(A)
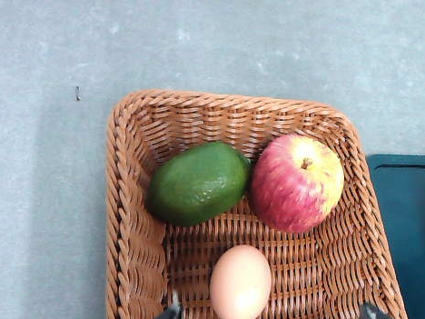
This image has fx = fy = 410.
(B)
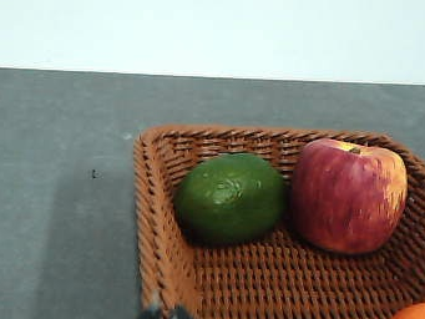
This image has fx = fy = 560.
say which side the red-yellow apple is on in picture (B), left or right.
Right.
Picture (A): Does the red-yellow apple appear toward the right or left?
Right.
